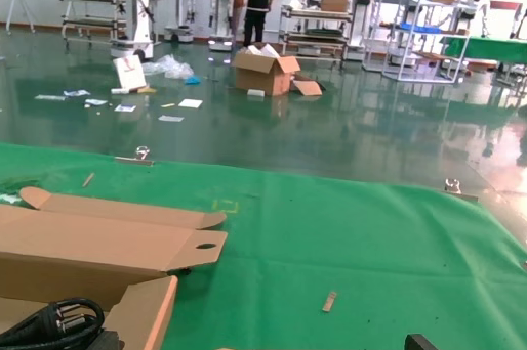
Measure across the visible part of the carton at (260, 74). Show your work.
Physical span ~ 57.2 cm
Endpoints: (236, 72), (290, 77)
Apparent span = sqrt((290 - 236)**2 + (77 - 72)**2) = 54 px
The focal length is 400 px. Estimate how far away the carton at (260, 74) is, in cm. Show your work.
Distance from the camera = focal length * physical span / apparent span = 400 * 57.2 / 54 = 423.7 cm
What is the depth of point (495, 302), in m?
0.456
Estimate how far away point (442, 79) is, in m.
4.951
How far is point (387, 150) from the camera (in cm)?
302.9
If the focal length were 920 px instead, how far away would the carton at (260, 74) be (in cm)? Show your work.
Distance from the camera = focal length * physical span / apparent span = 920 * 57.2 / 54 = 974.5 cm
